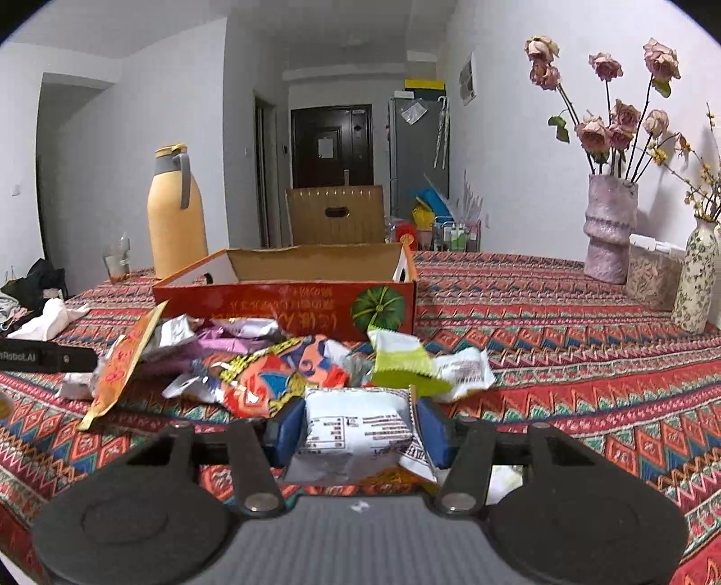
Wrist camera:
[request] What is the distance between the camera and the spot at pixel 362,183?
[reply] The spot at pixel 362,183 sits about 457.7 centimeters away.
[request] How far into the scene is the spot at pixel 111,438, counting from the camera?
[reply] I'd estimate 21.1 centimeters.
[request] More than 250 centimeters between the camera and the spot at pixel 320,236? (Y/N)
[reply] N.
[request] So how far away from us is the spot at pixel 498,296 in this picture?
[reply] It's about 50.4 centimeters away.
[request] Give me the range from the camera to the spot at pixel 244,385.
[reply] Roughly 20.0 centimeters.
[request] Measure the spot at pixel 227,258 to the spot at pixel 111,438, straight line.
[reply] About 41.6 centimeters apart.
